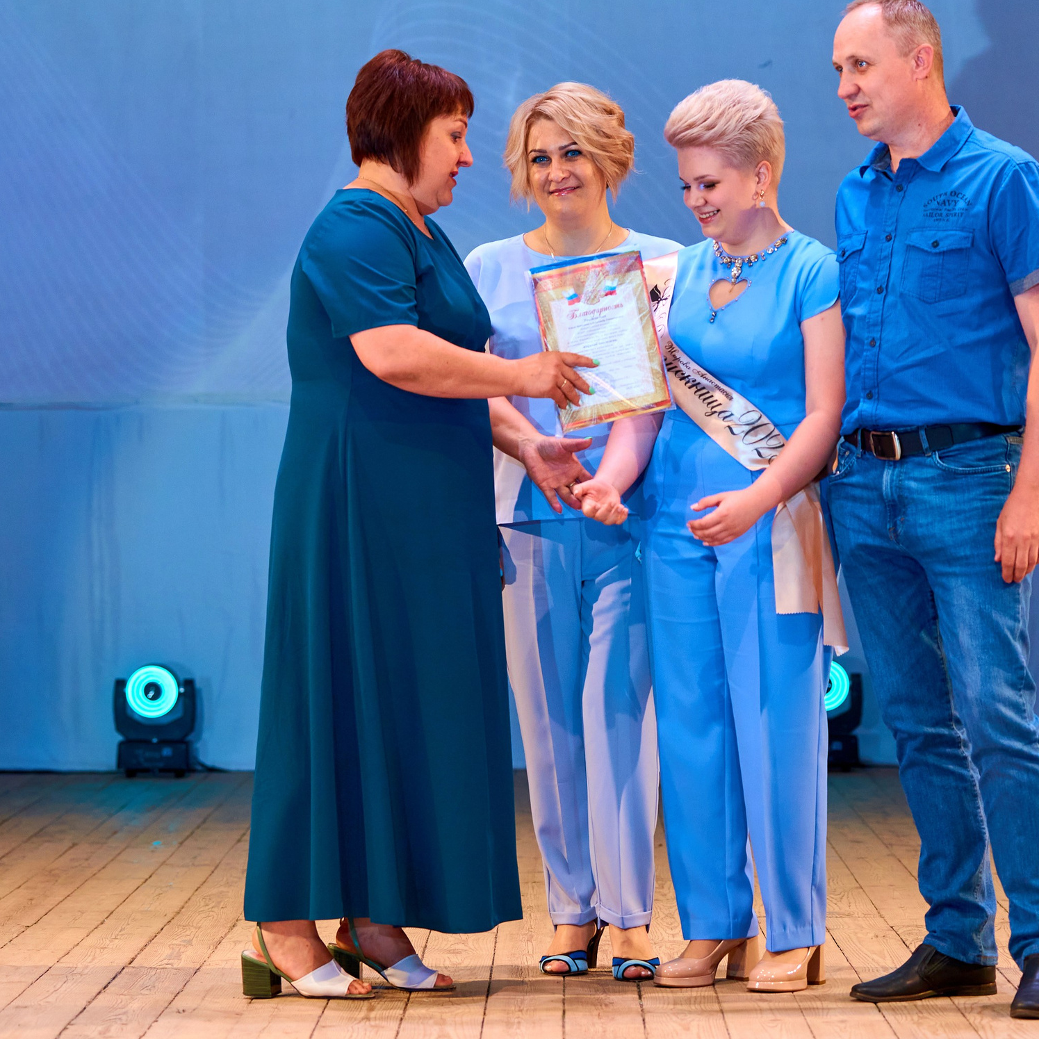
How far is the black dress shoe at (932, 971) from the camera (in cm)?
678.6
